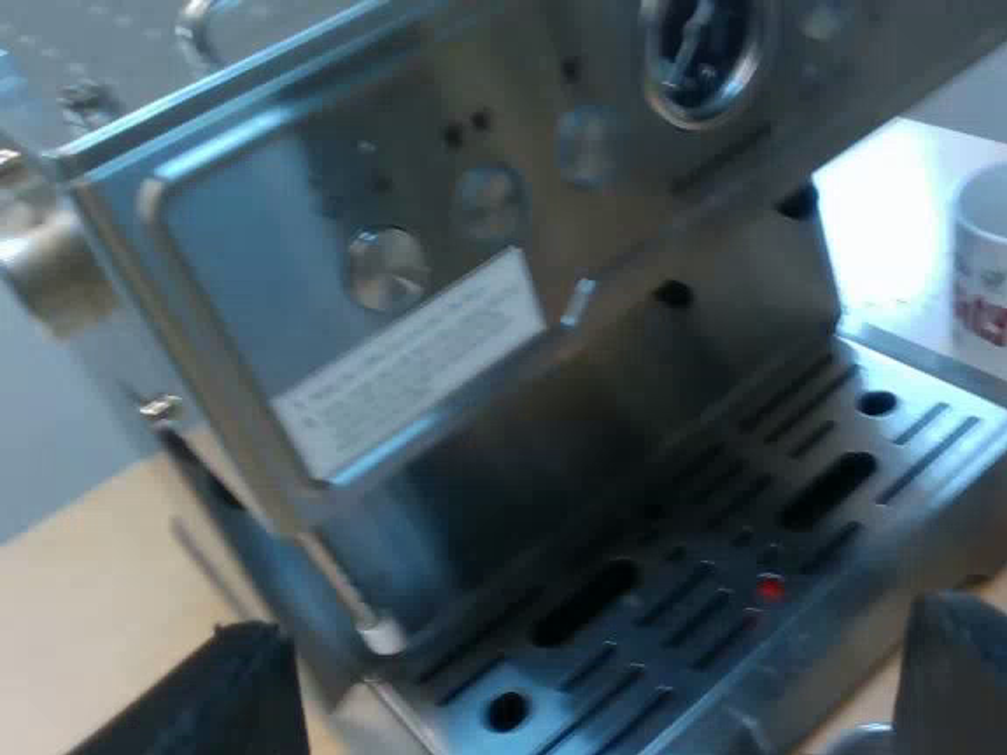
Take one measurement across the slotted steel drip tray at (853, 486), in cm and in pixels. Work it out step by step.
True span ≈ 12.9 cm
Edge pixels: (650, 474), (837, 701)
Apparent span = sqrt((837 - 650)^2 + (701 - 474)^2) = 294 px
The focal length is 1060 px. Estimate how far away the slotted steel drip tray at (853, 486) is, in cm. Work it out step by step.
Depth = focal length * true span / apparent span = 1060 * 12.9 / 294 = 46.5 cm
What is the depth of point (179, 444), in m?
0.352
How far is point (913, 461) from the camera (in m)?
0.455
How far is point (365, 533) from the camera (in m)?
0.403
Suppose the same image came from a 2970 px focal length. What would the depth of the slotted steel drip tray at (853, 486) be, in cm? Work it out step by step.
Depth = focal length * true span / apparent span = 2970 * 12.9 / 294 = 130.3 cm
